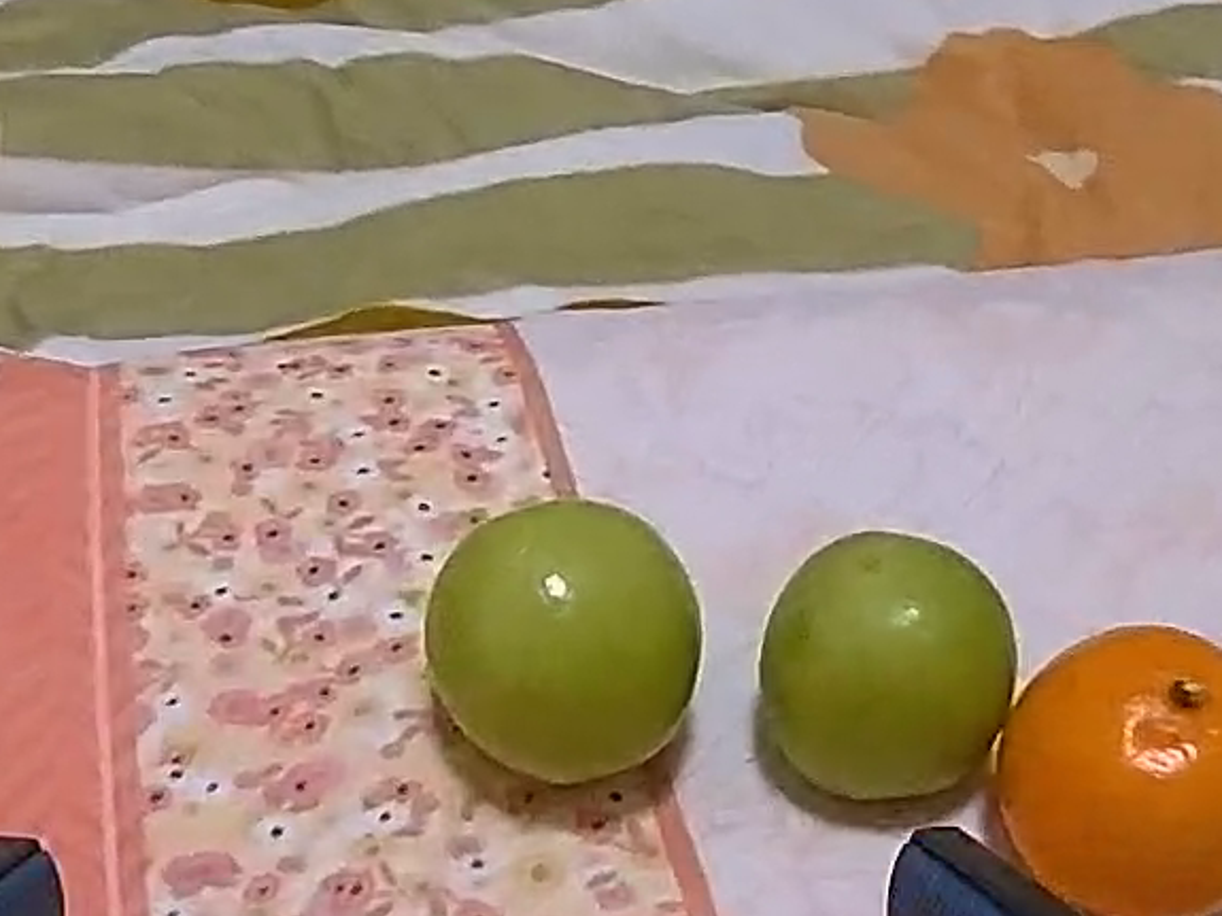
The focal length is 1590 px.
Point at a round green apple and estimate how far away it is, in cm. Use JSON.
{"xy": [568, 621], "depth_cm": 30.0}
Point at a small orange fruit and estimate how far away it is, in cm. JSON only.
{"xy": [1146, 766], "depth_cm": 27.2}
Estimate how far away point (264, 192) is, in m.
0.788
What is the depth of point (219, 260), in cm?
76.0
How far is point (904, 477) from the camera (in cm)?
38.7
